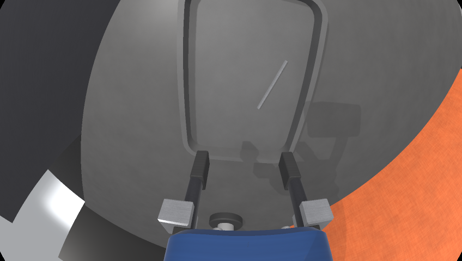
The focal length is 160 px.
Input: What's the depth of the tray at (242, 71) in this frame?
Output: About 18.5 centimetres.
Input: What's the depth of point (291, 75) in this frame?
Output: About 18.4 centimetres.
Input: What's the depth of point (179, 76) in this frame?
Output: About 17.0 centimetres.
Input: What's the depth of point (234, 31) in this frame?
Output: About 15.9 centimetres.
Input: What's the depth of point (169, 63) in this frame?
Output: About 18.4 centimetres.
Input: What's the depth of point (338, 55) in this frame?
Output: About 16.5 centimetres.
